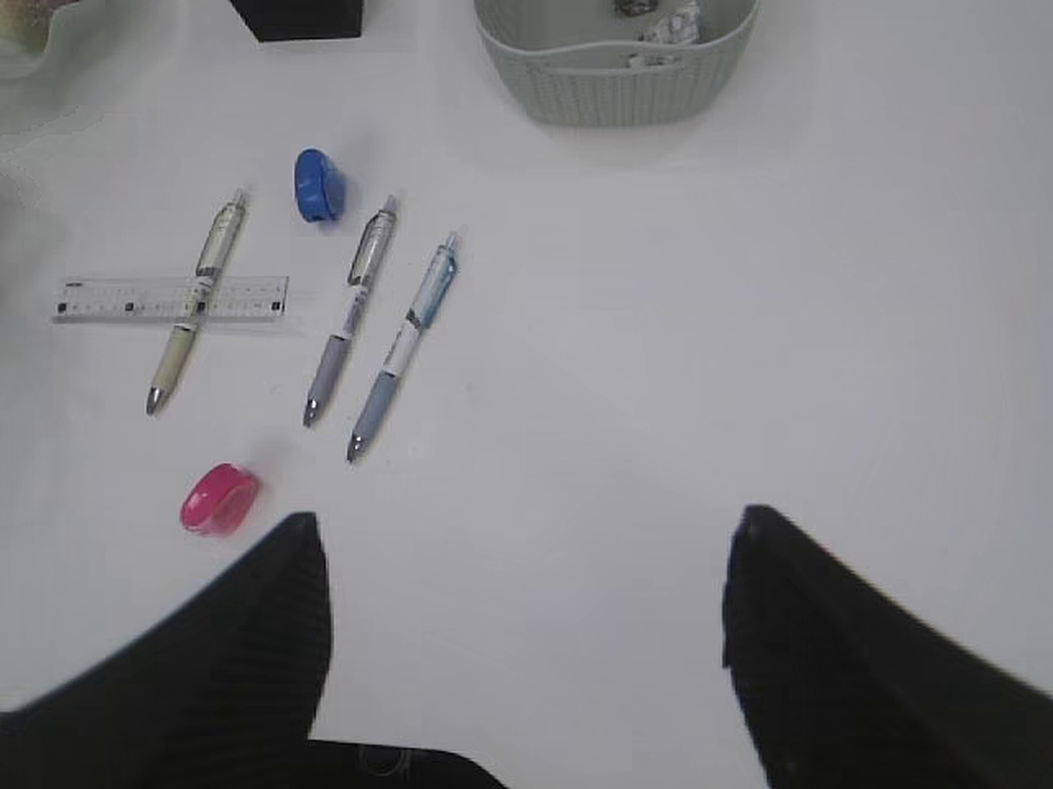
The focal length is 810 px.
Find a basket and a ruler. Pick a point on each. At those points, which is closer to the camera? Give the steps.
Basket: at (561, 53), depth ≈ 40.7 cm
Ruler: at (155, 299), depth ≈ 50.2 cm
Depths: 40.7 < 50.2
Closer to the camera: basket
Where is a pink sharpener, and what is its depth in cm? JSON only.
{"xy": [218, 505], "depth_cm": 43.8}
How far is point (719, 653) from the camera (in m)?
0.42
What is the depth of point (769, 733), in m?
0.10
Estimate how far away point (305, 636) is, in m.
0.11
